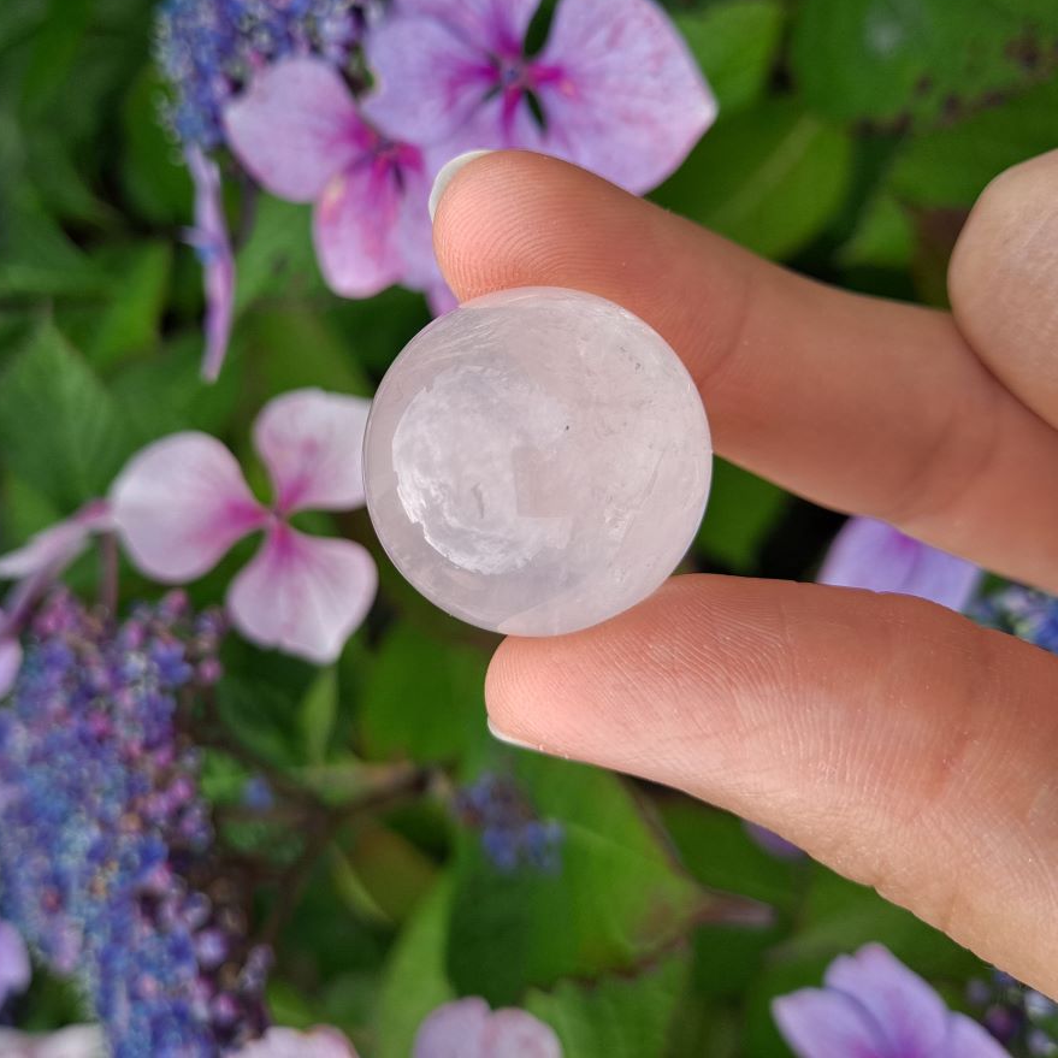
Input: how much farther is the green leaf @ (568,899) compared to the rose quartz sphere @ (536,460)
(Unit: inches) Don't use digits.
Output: two inches
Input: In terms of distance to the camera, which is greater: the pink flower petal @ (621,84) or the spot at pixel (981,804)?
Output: the pink flower petal @ (621,84)
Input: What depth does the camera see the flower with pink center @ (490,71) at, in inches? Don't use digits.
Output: seven inches
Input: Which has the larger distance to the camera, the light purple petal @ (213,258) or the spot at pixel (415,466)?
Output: the light purple petal @ (213,258)
